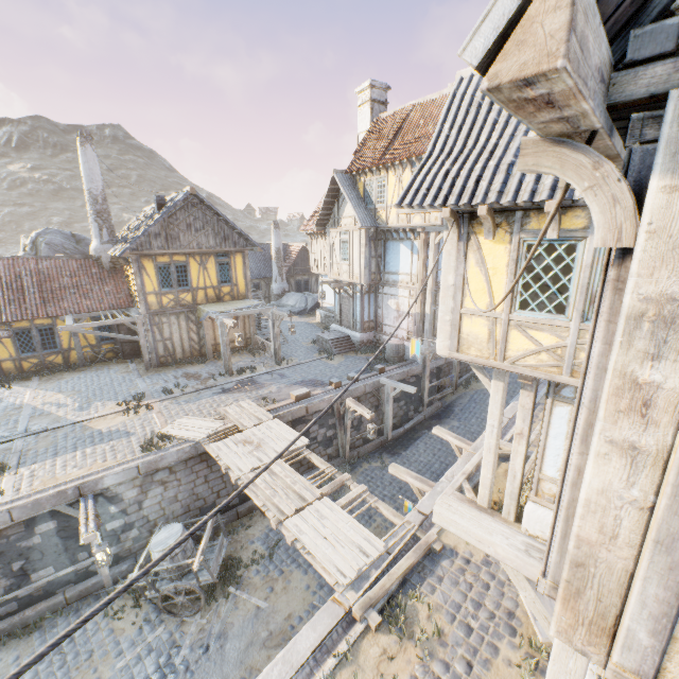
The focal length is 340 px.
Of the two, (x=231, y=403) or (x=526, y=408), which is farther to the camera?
(x=231, y=403)

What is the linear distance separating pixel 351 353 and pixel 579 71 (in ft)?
61.6

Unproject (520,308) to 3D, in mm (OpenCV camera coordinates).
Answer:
(3247, -562, 6094)

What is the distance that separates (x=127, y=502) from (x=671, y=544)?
41.2 ft

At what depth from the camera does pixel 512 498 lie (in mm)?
7543

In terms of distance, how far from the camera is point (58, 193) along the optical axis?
7731 centimetres

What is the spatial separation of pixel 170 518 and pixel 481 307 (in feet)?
37.6

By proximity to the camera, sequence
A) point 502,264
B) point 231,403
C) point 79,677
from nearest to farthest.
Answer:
1. point 502,264
2. point 79,677
3. point 231,403

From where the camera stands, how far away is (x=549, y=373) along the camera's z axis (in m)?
5.97

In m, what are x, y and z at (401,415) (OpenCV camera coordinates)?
(3.19, 3.90, 17.45)

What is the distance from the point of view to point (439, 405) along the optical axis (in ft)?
61.9

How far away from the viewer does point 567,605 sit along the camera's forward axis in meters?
2.07

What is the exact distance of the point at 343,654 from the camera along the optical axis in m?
5.45

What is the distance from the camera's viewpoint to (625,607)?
1848 millimetres

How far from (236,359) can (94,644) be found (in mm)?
12540

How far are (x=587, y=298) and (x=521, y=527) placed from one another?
5203 millimetres

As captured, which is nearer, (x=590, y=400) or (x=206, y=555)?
(x=590, y=400)

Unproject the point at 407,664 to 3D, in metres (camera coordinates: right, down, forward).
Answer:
(1.08, 5.14, 5.36)

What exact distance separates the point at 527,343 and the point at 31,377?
2196cm

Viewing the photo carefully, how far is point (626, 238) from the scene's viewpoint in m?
1.58

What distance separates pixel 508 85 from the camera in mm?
1101

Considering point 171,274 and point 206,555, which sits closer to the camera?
point 206,555

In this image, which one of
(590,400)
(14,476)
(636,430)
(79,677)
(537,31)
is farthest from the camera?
(14,476)
